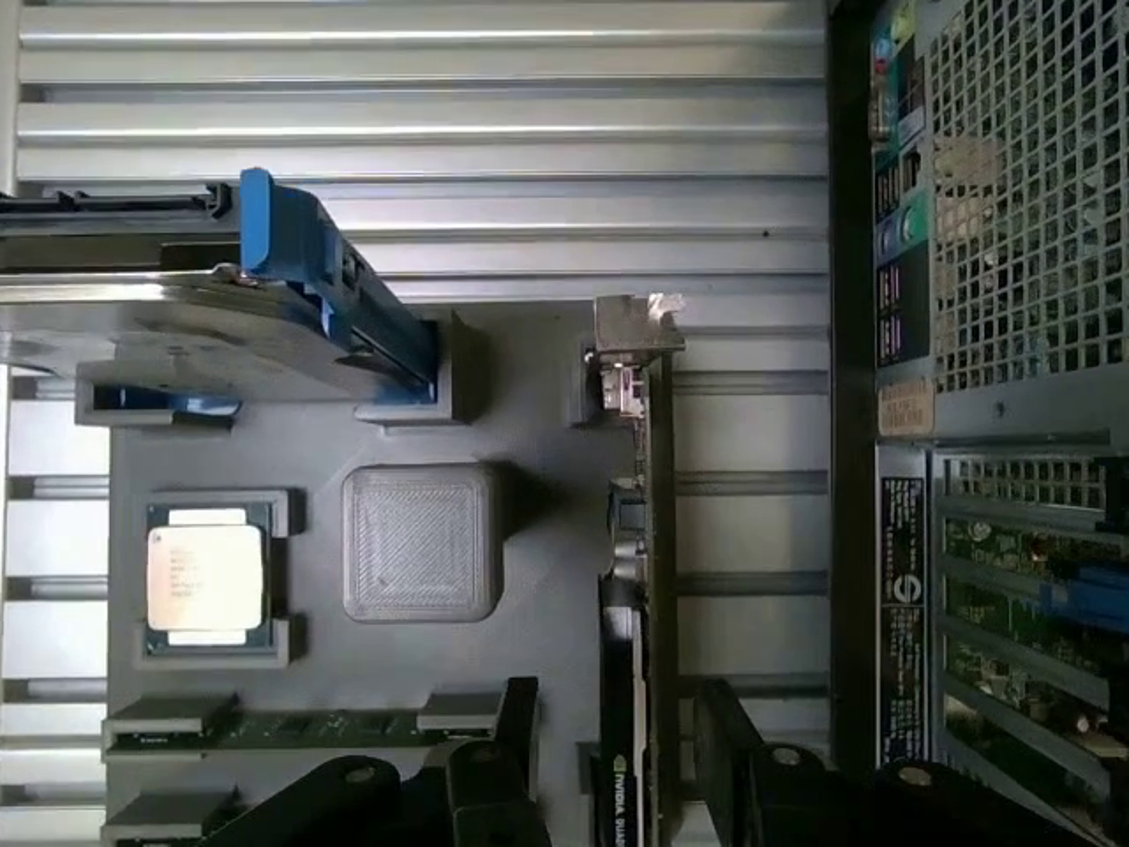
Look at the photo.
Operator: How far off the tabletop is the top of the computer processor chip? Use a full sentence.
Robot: The top of the computer processor chip is 1.0 in above the tabletop.
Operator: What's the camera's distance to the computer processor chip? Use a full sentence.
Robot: The computer processor chip has a depth from the camera of 9.6 in.
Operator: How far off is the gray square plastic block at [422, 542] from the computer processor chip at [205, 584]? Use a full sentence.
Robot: The real-world distance between the computer processor chip at [205, 584] and the gray square plastic block at [422, 542] is approximately 6.4 in.
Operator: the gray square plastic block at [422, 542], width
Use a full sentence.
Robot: The real-world width of the gray square plastic block at [422, 542] is close to 1.1 in.
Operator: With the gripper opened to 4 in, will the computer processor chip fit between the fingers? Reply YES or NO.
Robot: YES
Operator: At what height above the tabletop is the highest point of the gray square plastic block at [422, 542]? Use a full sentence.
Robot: Measured up from the tabletop, the highest point of the gray square plastic block at [422, 542] is at 5.7 in.
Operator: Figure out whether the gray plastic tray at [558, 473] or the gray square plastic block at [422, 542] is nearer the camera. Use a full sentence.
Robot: Looking at the gray square plastic block at [422, 542] and the gray plastic tray at [558, 473], what sits nearer the lens is the gray square plastic block.
